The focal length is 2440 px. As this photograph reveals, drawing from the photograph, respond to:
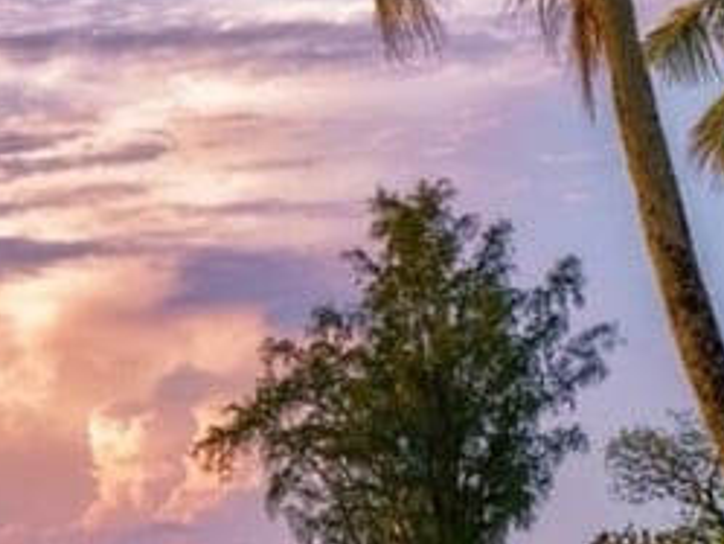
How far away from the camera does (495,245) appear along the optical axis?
173 feet

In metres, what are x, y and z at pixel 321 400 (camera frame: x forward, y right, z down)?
(52.27, -0.87, 2.74)

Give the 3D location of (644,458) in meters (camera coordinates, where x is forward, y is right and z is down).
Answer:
(50.71, 5.78, 3.83)

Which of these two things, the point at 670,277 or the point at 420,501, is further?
the point at 420,501

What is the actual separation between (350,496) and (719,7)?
27.3 m

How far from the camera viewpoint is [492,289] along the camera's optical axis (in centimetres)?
5221

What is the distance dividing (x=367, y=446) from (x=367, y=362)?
1.82 m

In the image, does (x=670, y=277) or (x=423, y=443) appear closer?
(x=670, y=277)

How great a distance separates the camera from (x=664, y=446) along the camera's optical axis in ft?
166

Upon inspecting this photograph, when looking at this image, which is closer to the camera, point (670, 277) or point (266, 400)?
point (670, 277)

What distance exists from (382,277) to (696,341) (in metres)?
37.3

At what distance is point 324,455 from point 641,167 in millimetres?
36719

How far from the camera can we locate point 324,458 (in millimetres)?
52087

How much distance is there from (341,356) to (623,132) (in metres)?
36.7

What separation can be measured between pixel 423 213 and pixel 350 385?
403 centimetres

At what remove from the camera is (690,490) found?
165 feet

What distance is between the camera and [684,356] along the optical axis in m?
15.2

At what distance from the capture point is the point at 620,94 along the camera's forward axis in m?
15.9

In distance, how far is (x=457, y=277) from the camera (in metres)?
52.3

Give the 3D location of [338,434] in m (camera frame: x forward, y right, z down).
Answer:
(51.77, -0.50, 3.45)

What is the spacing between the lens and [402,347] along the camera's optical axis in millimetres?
51874
